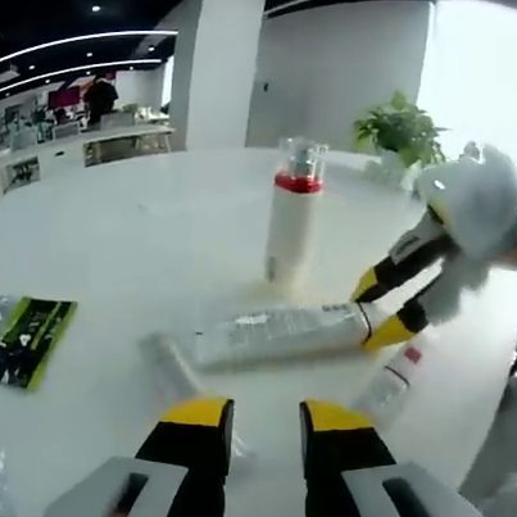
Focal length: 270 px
Q: To move the potted plant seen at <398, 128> onto the spot of the tall white bottle seen at <298, 180> by the shortest path, which way does it go in the image, left or right?
A: Left.
Q: In image terms, which way, left or right, should the gripper shift to go from the tall white bottle seen at <298, 180> over to the potted plant?
A: Right.
Q: If depth keying removed only the more distant of the potted plant and the tall white bottle seen at <298, 180>, would the tall white bottle seen at <298, 180> stay in the picture?
A: Yes.
